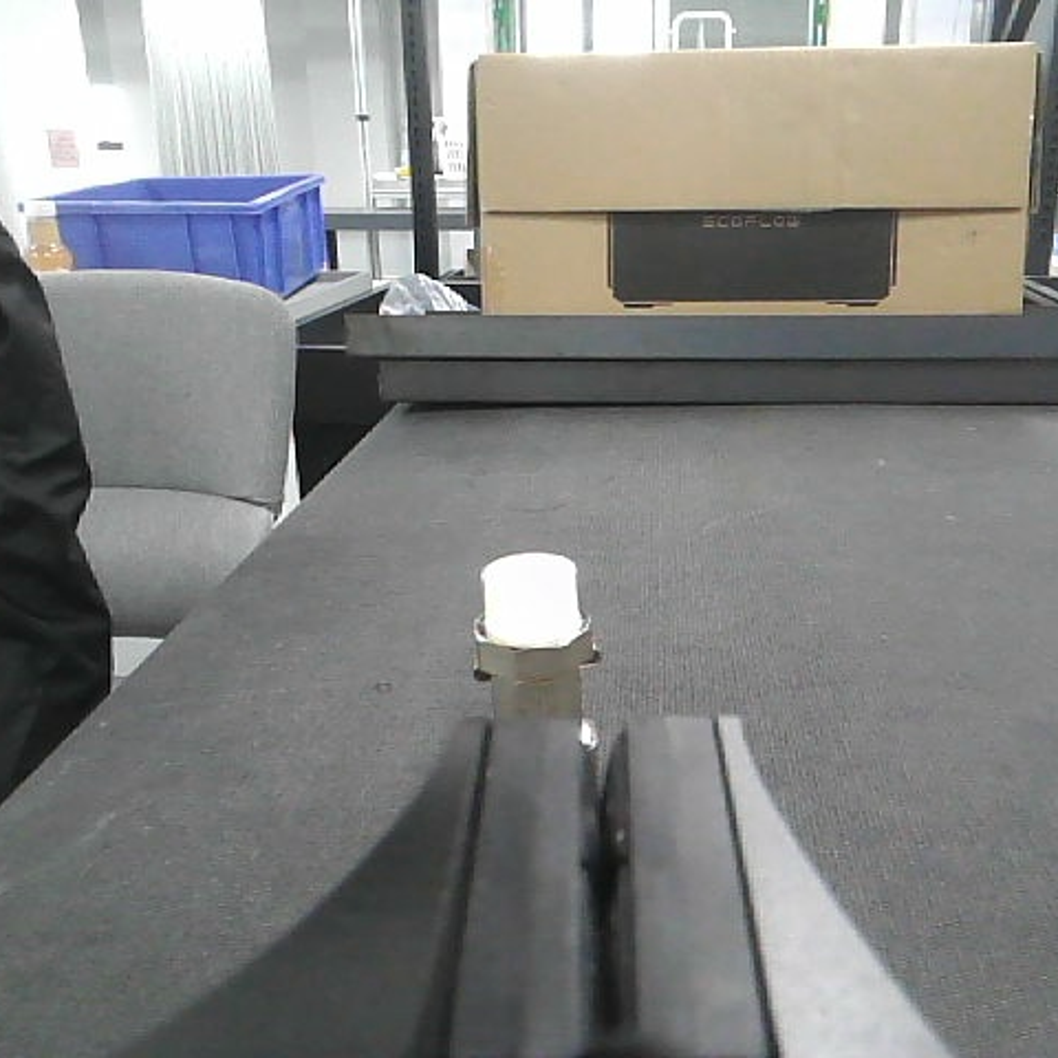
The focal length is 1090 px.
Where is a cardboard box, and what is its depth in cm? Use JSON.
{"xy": [754, 177], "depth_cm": 92.6}
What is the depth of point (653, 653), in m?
0.517
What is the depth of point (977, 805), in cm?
39.7
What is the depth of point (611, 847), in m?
0.088
